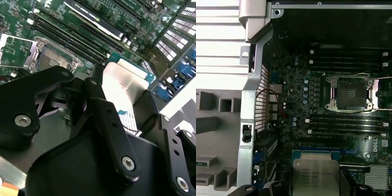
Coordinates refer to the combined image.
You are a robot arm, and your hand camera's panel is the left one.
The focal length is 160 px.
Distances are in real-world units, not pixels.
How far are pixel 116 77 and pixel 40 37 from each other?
21.8 centimetres

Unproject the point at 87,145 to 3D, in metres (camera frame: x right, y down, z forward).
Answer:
(-0.005, 0.021, 0.072)

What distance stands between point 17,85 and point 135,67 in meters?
0.101

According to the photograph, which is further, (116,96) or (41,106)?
(116,96)

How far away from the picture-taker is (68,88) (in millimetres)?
106

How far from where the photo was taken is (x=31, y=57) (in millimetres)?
310

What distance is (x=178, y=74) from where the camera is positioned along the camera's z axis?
205 millimetres

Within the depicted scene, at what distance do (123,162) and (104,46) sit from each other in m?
0.266

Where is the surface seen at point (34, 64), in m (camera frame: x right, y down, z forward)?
(-0.125, -0.067, 0.325)

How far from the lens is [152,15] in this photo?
26.6 cm

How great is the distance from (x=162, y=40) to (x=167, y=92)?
0.112m

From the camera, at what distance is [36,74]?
9.7cm

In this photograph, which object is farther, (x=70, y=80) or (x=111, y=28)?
(x=111, y=28)

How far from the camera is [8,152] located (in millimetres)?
63

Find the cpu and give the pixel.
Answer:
(124, 79)

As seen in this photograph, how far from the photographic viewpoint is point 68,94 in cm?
10.7

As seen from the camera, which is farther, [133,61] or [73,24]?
[133,61]

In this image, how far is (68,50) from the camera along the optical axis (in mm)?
308
